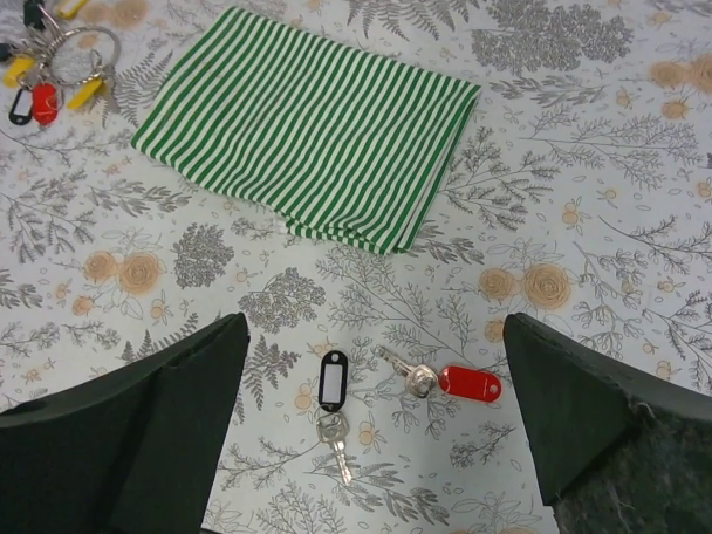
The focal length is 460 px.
[request] To approach the red-tagged key at <466, 384> from its side facing away from the gripper, should you come in from the right or left, in the camera's view? Format: JSON
[reply] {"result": "right"}
[request] Someone behind the camera has a finger on the black-tagged key at <333, 388>. Should I tell them to slide it right or left to reach the red-tagged key at <466, 384>? Format: JSON
[reply] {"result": "right"}
